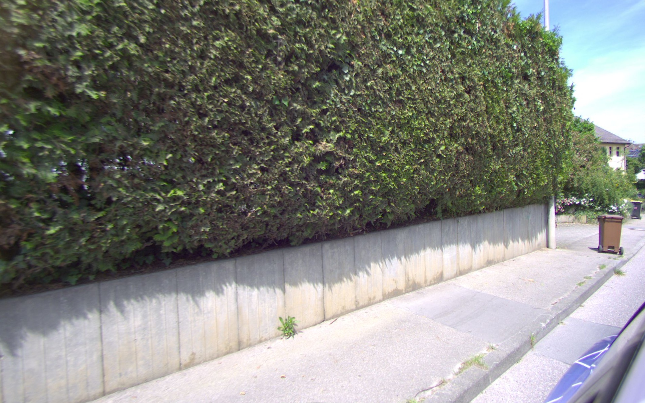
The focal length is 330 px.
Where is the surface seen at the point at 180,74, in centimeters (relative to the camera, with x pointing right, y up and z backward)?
(-90, 78, -219)

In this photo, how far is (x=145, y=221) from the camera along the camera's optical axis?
231 centimetres

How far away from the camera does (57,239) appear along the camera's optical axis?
6.47 feet

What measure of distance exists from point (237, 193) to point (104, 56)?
121cm

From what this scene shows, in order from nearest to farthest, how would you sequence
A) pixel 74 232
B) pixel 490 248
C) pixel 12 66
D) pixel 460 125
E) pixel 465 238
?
1. pixel 12 66
2. pixel 74 232
3. pixel 460 125
4. pixel 465 238
5. pixel 490 248

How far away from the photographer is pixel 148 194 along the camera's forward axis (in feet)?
7.29

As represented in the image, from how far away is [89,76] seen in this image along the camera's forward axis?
6.41ft

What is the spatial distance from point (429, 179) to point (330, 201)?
176 cm

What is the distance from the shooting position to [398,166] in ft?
12.8

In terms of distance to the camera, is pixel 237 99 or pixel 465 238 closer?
pixel 237 99

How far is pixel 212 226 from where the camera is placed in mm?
2593

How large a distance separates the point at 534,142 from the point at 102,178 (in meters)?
7.08

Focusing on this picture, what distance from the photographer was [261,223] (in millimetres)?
2907

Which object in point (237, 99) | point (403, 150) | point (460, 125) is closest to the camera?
point (237, 99)

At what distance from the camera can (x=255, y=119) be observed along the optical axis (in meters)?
2.60

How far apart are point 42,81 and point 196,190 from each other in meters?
1.04

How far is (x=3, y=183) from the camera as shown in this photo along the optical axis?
183cm

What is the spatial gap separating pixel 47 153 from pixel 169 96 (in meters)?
0.76

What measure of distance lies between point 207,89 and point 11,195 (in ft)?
4.11

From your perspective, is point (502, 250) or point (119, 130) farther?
point (502, 250)

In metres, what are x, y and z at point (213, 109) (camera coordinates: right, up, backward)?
(-0.74, 0.61, -2.38)

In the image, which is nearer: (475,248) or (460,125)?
(460,125)

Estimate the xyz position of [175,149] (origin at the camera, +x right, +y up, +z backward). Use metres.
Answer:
(-0.99, 0.33, -2.33)
